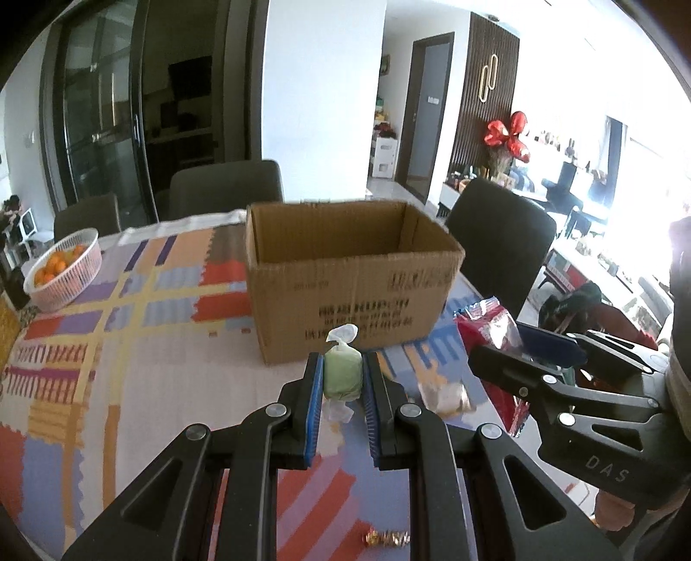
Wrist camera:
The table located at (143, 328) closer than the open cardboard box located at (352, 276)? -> no
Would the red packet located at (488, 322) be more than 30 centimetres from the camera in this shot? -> no
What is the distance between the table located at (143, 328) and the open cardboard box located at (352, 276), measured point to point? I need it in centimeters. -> 34.2 centimetres
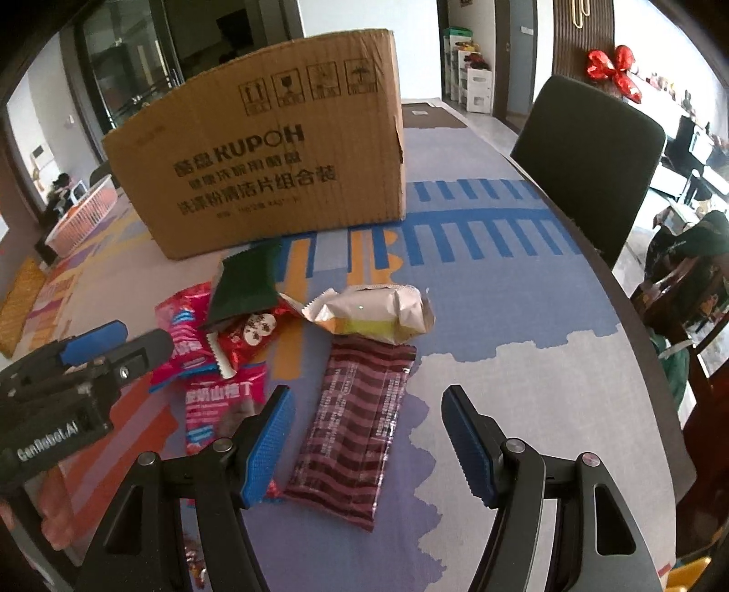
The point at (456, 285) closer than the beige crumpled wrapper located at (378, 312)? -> no
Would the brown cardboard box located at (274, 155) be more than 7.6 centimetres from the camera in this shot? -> yes
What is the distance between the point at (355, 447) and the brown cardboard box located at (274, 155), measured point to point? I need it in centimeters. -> 18.0 centimetres
